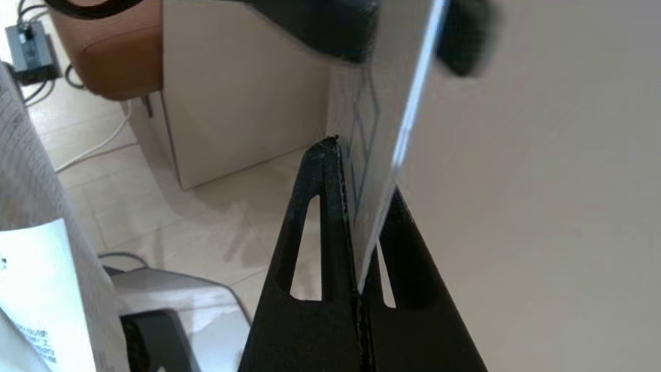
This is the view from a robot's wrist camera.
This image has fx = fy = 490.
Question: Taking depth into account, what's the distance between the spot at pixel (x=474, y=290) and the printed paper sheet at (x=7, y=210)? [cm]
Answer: 64.1 cm.

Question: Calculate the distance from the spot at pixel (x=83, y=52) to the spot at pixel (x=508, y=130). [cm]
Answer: 66.8 cm.

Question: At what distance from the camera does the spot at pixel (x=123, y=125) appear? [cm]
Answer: 120.5 cm.

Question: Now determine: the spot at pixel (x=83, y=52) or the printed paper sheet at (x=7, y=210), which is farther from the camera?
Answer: The spot at pixel (x=83, y=52).

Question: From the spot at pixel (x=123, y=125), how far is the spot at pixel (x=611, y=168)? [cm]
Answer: 109.0 cm.

